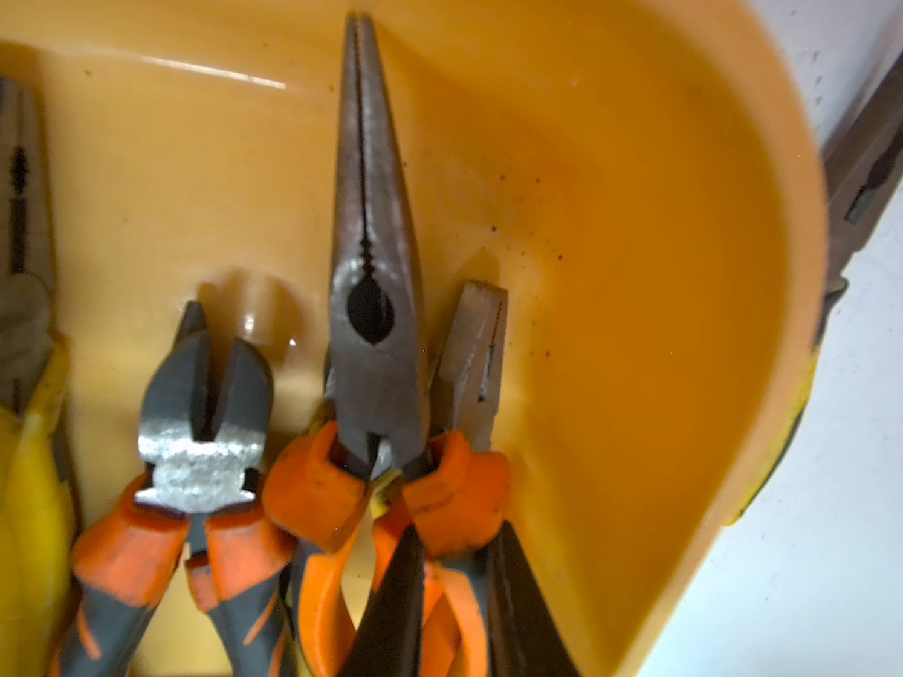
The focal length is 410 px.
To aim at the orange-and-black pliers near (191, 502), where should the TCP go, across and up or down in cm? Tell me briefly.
Translate 6.5 cm left and 0.8 cm up.
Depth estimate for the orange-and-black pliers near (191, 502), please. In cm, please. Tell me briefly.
Close to 9.6 cm.
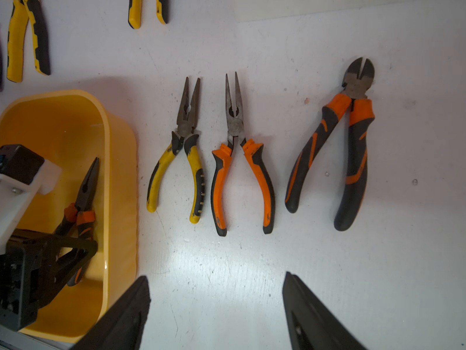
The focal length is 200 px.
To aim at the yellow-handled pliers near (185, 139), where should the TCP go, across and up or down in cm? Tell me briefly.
Translate 4.6 cm left and 1.8 cm up.
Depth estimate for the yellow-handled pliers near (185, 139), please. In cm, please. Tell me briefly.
Close to 23.6 cm.
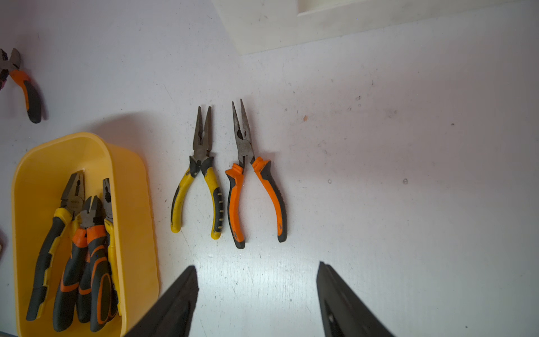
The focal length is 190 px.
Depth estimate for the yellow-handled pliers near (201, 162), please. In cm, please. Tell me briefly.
Close to 25.5 cm.
